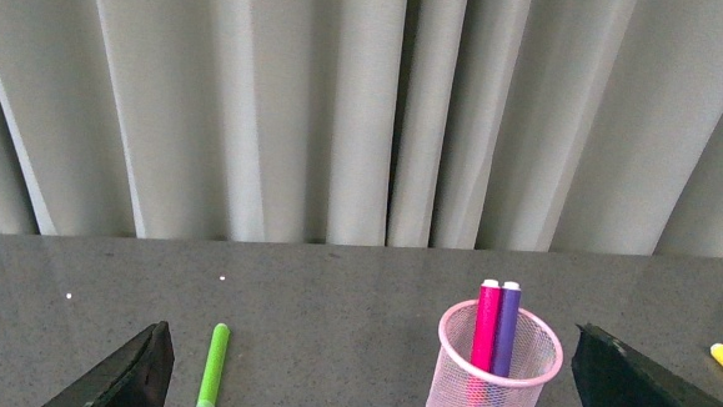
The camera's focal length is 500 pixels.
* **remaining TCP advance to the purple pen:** 0.218 meters.
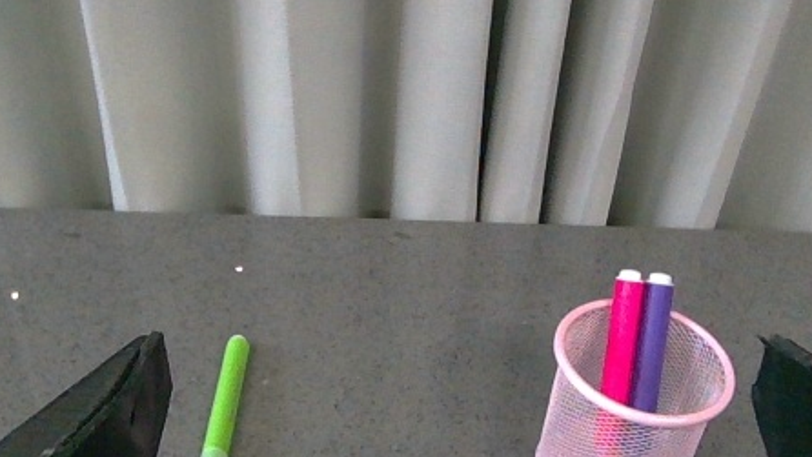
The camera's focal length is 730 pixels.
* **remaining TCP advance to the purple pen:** 0.216 meters.
